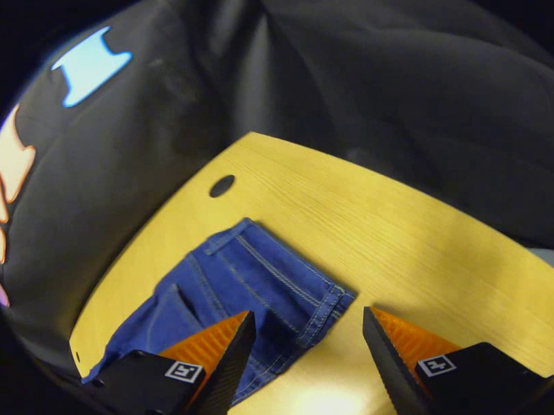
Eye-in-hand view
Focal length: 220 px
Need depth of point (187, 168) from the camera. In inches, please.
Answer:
18.8 in.
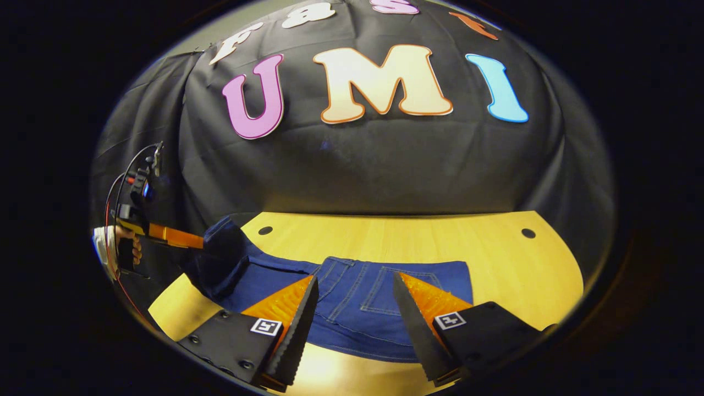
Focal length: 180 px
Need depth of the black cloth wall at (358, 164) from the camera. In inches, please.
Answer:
19.6 in.
